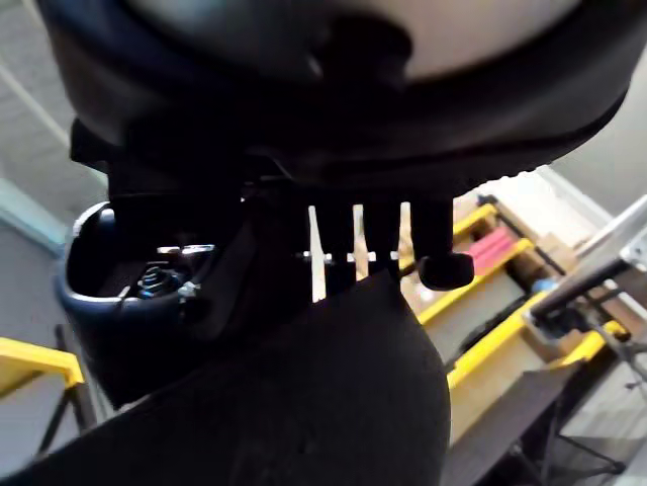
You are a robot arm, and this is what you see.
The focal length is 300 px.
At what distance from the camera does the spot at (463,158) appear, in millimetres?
63 millimetres

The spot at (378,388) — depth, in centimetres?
6.9 centimetres

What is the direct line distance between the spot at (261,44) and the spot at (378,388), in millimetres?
70 millimetres

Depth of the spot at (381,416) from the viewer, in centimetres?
6.8 centimetres

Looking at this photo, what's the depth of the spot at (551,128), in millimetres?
60 millimetres

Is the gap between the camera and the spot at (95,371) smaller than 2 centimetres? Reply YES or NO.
NO

